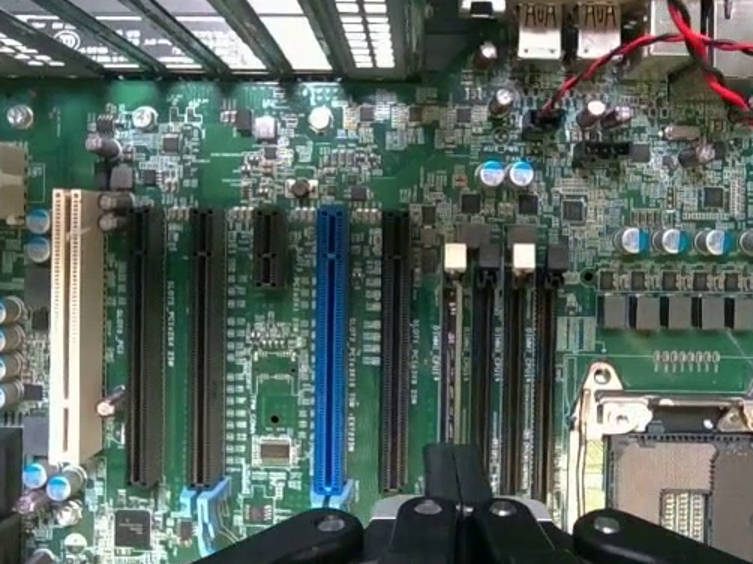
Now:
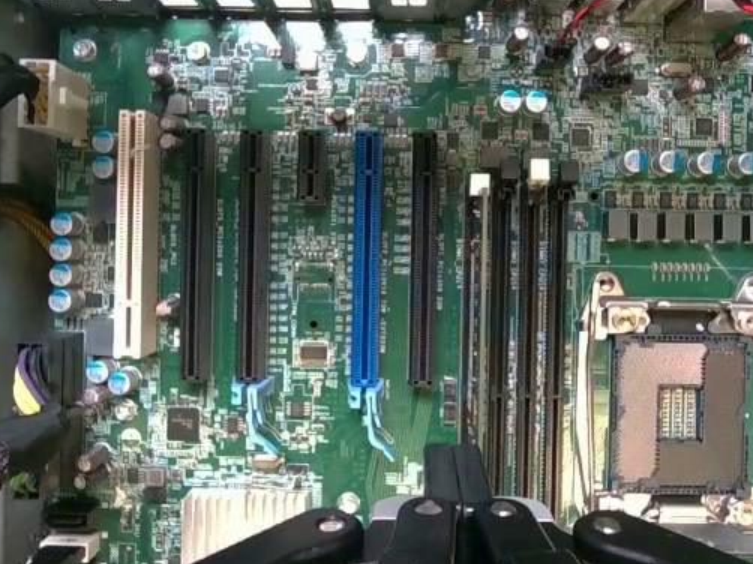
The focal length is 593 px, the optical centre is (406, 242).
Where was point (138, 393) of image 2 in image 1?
[83, 495]
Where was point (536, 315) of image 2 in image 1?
[522, 411]
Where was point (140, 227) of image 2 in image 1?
[77, 317]
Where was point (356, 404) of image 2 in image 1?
hidden
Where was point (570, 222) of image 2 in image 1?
[561, 307]
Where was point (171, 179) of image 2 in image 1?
[117, 259]
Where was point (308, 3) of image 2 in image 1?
[262, 65]
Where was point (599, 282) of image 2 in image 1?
[593, 374]
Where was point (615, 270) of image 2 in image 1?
[612, 360]
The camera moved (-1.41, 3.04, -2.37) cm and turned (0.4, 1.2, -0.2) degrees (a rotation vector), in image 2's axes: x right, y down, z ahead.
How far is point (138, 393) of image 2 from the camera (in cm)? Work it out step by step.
Match in image 1: (83, 495)
Lens distortion: small
Corrected for the turn = (83, 495) rotated by (-0.4, -1.2, 0.2) degrees = (65, 502)
Parallax in y = 502 - 393 = 109 px
Pixels from centre = 502 - 242 = 260 px
Depth = (focal length * move down - pixels from centre * move ahead) / parallax = (593 * 3.04 - 260 * (-2.37)) / 109 = (1802.72 - (-616.2)) / 109 = 2418.92 / 109 = 22.2 cm
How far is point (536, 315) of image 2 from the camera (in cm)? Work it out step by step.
Match in image 1: (522, 411)
Lens distortion: small
Corrected for the turn = (522, 411) rotated by (-0.4, -1.2, 0.2) degrees = (509, 415)
Parallax in y = 415 - 315 = 100 px
Pixels from centre = 415 - 242 = 173 px
Depth = (focal length * move down - pixels from centre * move ahead) / parallax = (593 * 3.04 - 173 * (-2.37)) / 100 = (1802.72 - (-410.01)) / 100 = 2212.73 / 100 = 22.1 cm
